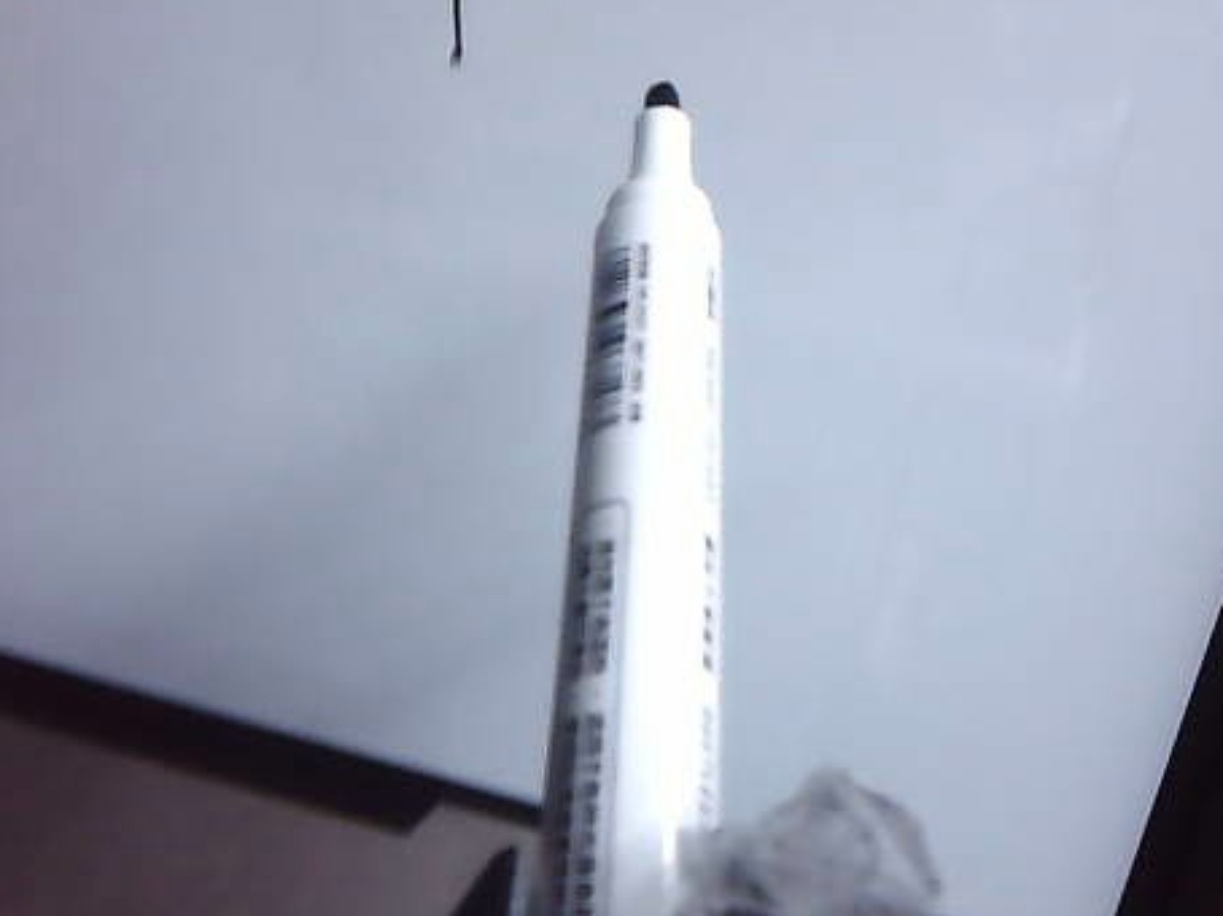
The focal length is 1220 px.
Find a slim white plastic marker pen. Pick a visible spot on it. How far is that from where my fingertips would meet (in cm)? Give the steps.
Where the fingertips would meet: at (625, 874), depth ≈ 9.6 cm
Slim white plastic marker pen: at (631, 771), depth ≈ 9.7 cm
Forward = object depth - fingertip depth = 9.7 - 9.6 = 0.1 cm
Right of the fingertips ≈ 0.0 cm
Down from the fingertips ≈ -0.8 cm
Straight-line distance = √(forward² + right² + down²) = √(0.1² + 0.0² + (-0.8)²) = 0.8 cm
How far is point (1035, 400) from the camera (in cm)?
44.7
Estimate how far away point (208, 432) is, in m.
0.54
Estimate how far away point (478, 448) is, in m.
0.51
